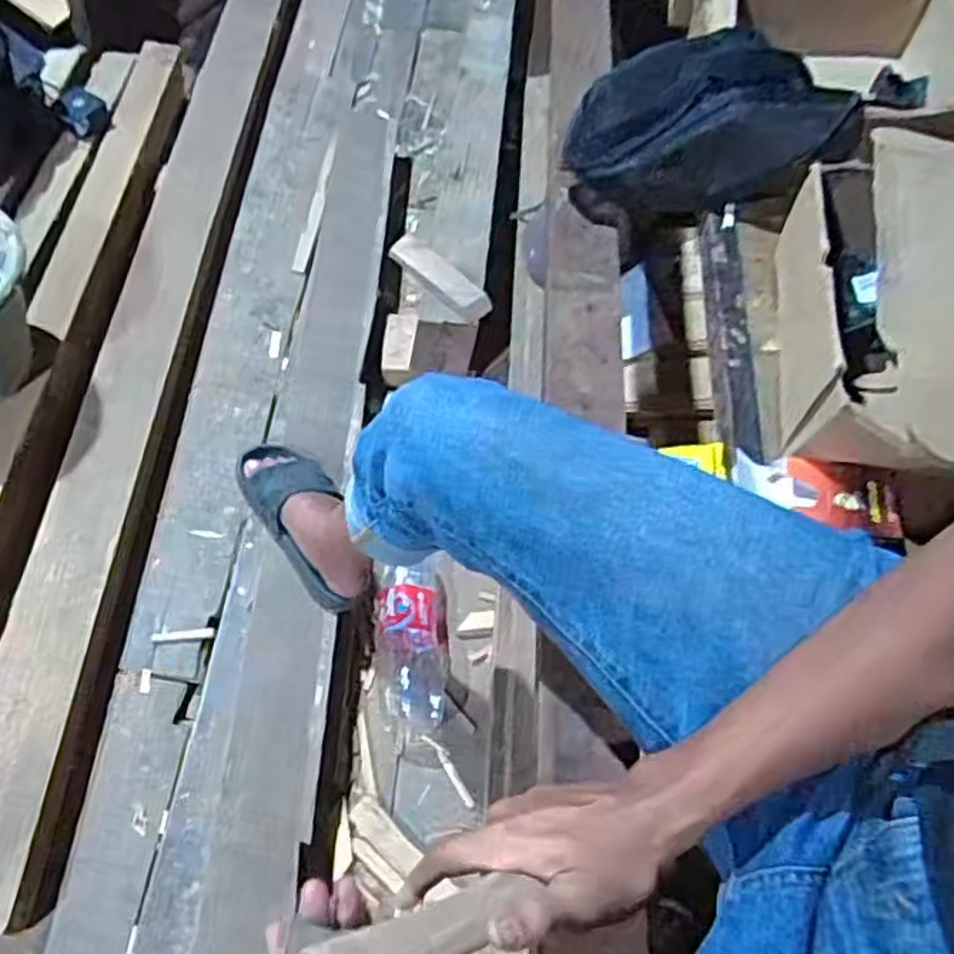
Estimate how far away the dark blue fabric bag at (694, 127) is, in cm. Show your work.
Edges: (563, 169), (859, 96)
True size: about 32.7 cm
Apparent size = sqrt((859 - 563)^2 + (169 - 96)^2) = 305 px
Focal length: about 800 px
Depth = focal length * true size / apparent size = 800 * 32.7 / 305 = 85.8 cm
